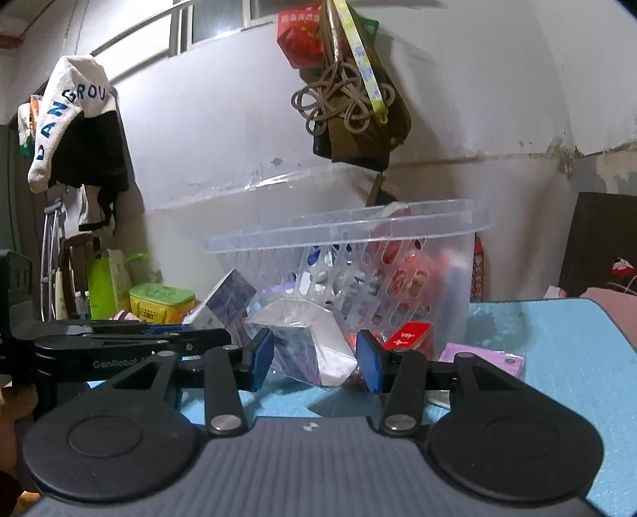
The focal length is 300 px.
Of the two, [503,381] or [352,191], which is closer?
[503,381]

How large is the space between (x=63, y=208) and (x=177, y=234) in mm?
884

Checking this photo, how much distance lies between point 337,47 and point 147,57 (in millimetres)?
950

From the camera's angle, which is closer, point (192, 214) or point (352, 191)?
point (352, 191)

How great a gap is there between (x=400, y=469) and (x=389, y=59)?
3.766ft

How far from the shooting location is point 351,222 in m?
0.21

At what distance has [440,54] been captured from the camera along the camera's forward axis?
81.5 centimetres

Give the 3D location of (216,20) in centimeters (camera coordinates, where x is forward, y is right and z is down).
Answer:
(95.9, -45.5, -111.9)

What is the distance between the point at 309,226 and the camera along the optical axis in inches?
9.14

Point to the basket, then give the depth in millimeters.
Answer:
[358,227], 211 millimeters

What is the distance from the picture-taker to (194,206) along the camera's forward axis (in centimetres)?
107.0

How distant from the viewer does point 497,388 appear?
68mm

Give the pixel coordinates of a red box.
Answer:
[410,334]

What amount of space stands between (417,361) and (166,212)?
1.22 meters

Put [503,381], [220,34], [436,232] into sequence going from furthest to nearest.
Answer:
[220,34]
[436,232]
[503,381]

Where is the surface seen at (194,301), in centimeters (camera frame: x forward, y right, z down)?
(109.6, -47.9, 14.6)

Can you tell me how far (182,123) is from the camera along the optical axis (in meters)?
1.01

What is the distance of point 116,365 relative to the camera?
0.12m

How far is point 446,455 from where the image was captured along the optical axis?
43mm
